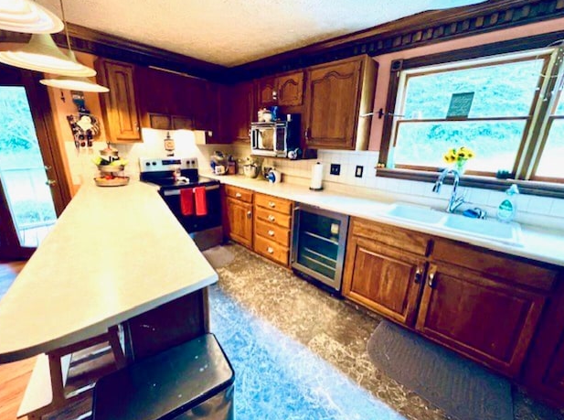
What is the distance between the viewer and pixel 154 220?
1.53 meters

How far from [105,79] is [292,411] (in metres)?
3.41

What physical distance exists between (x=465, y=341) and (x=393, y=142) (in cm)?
172

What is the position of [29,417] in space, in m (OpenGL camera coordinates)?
(-1.01, -0.83, -0.95)

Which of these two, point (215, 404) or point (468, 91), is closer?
point (215, 404)

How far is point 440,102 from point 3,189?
4.61 metres

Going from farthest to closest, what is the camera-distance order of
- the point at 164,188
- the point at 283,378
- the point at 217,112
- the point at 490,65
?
the point at 217,112, the point at 164,188, the point at 490,65, the point at 283,378

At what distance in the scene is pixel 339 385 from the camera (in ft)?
4.99

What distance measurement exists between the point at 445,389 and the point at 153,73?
3.99 metres

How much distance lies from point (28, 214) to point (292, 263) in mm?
3279

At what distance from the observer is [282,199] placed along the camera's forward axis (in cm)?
260

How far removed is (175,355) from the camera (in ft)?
3.17

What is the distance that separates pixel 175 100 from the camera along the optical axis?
305 cm

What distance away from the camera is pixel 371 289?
2.06m

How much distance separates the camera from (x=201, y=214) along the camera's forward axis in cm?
312

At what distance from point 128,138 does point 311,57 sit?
7.62 feet

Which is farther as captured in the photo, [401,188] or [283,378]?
[401,188]

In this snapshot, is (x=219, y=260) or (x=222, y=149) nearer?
(x=219, y=260)

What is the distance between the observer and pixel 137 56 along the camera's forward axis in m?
2.75

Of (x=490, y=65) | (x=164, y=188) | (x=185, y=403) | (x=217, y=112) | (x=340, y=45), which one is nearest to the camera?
(x=185, y=403)

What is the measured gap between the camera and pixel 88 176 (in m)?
2.78

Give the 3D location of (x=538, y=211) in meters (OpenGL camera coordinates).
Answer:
(1.86, -0.01, -1.75)

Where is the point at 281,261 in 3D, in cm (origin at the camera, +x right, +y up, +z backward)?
(-1, -60, -280)
